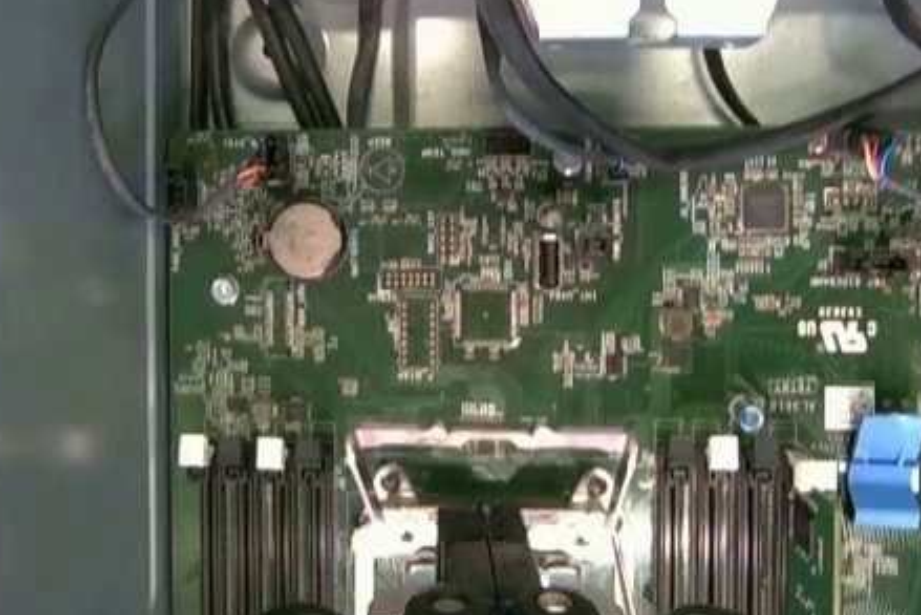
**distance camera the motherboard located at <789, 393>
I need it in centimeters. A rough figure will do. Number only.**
22

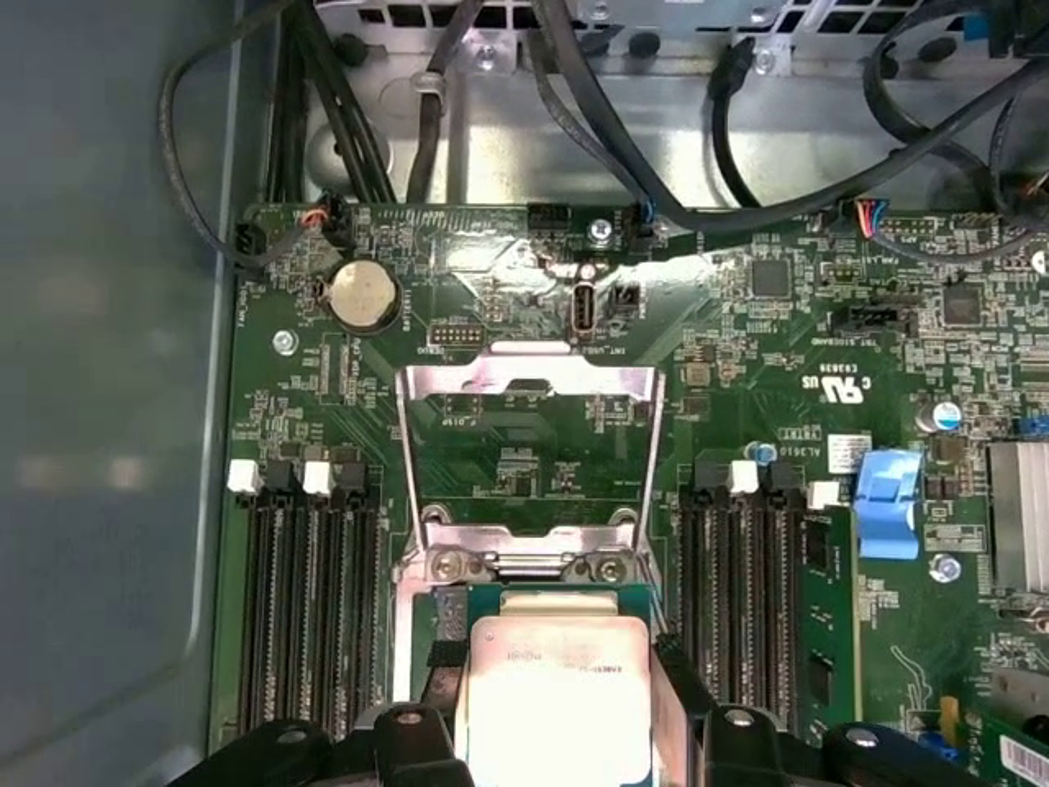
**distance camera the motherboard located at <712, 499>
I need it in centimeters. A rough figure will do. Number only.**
18

